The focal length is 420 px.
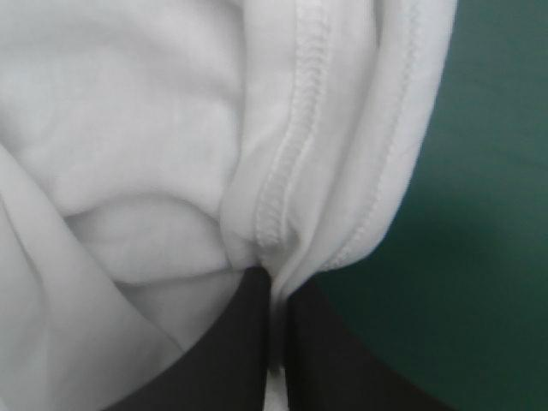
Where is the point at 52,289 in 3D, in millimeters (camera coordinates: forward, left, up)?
(116, 60, -28)

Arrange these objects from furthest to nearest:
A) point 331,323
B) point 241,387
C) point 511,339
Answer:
point 511,339 > point 331,323 > point 241,387

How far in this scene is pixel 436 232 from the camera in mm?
104

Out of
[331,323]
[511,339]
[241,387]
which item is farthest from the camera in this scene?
[511,339]

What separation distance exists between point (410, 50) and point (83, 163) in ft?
0.267

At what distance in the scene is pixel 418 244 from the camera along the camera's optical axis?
106mm

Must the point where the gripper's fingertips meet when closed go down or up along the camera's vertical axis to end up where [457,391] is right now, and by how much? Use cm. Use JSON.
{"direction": "down", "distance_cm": 2.4}

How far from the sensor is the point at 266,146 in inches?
4.01

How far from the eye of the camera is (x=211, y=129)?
0.106 meters

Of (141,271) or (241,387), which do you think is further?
(141,271)

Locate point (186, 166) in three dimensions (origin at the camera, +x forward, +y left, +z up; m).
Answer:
(0.108, 0.022, 0.005)

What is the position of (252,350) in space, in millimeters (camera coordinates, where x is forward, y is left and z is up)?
(80, 4, -31)

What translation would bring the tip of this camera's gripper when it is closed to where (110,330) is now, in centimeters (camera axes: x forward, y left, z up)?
(0.0, 4.8, -1.0)

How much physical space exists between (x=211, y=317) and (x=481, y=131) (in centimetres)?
8.7

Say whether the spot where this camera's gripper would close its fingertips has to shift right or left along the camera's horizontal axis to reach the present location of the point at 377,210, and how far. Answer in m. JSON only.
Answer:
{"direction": "right", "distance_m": 0.022}

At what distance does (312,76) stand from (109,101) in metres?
0.051

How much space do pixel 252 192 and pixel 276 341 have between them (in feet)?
0.128

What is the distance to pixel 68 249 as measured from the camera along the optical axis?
0.114 meters

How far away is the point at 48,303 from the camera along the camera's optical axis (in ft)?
0.385

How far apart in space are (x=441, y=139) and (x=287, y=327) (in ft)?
0.183

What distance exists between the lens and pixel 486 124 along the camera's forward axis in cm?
9.3

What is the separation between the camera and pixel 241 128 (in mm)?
105

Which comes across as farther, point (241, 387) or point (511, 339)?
point (511, 339)

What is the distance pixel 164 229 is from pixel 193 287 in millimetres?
19

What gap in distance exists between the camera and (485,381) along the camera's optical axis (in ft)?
0.378

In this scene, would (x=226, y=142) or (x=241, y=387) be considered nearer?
(x=241, y=387)

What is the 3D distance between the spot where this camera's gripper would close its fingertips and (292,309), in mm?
28
